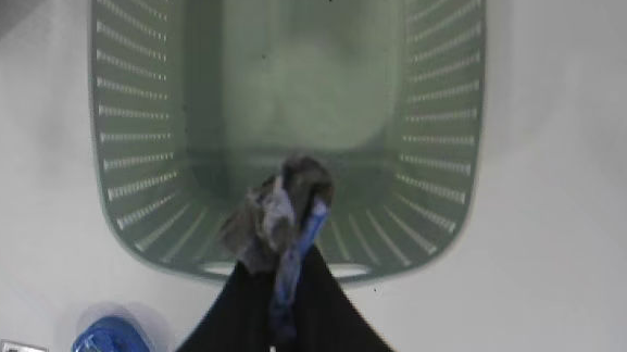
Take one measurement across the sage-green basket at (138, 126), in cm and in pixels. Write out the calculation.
Real size ~ 15.8 cm
Edge pixels: (91, 96), (483, 96)
Size in pixels = 483 - 91 = 392 px
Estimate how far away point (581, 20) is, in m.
0.30
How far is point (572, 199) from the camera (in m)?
0.30
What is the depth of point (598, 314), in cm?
29.6
